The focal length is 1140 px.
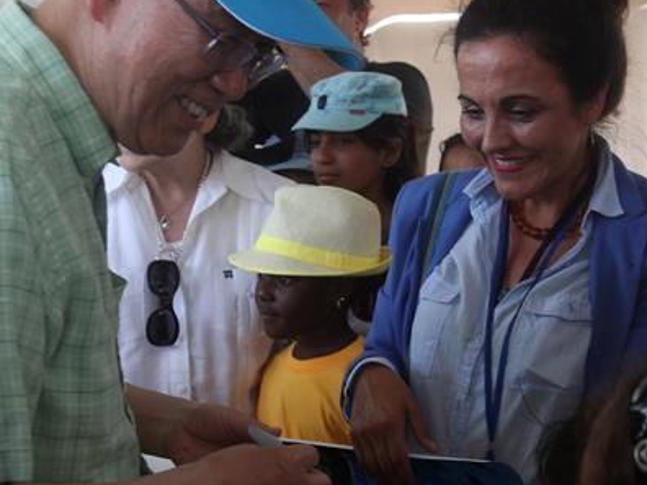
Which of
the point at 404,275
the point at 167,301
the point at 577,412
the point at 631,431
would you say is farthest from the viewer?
the point at 167,301

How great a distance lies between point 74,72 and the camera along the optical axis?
53.0 inches

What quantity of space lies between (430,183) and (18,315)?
1110mm

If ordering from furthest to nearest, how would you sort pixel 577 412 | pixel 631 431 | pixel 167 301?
1. pixel 167 301
2. pixel 577 412
3. pixel 631 431

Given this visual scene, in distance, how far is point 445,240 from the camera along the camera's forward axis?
2.03m

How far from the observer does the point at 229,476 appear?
1.29 meters

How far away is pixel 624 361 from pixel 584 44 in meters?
0.54

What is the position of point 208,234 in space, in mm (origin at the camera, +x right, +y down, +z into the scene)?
(-283, -20, 2842)

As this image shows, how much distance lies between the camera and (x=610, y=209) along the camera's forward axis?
1.84m

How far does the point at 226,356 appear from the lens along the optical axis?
9.15ft

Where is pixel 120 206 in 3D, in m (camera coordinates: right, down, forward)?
(-0.50, -0.09, 2.82)

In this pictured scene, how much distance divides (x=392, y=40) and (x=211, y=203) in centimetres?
305

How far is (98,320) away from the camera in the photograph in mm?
1271

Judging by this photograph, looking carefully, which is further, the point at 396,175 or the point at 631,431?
the point at 396,175

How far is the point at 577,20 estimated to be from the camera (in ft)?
6.22

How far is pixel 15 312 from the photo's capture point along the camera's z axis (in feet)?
3.74

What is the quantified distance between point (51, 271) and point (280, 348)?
1.57 m

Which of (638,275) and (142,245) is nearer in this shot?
(638,275)

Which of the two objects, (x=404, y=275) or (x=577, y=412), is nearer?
(x=577, y=412)

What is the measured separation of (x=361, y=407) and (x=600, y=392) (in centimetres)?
45

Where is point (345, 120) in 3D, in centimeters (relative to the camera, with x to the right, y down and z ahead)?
(6, -33, 307)

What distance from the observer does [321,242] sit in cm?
255

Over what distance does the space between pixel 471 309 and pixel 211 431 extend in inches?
19.2
